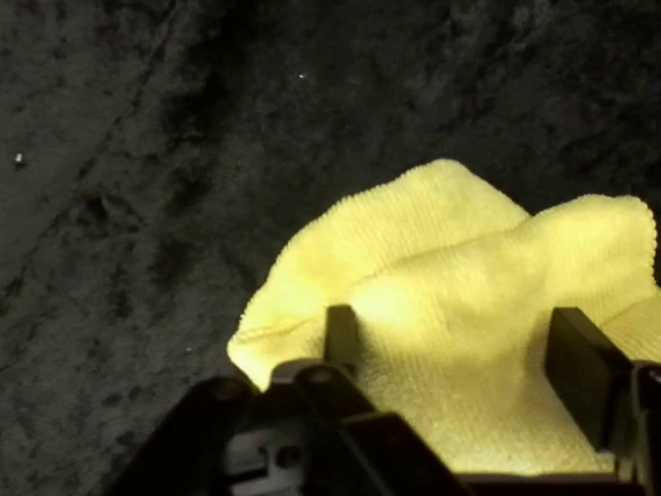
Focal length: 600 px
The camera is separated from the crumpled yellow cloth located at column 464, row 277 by fifteen centimetres.
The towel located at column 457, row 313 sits fifteen centimetres from the camera.
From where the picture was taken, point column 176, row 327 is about twenty-one centimetres away.
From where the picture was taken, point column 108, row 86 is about twenty centimetres away.
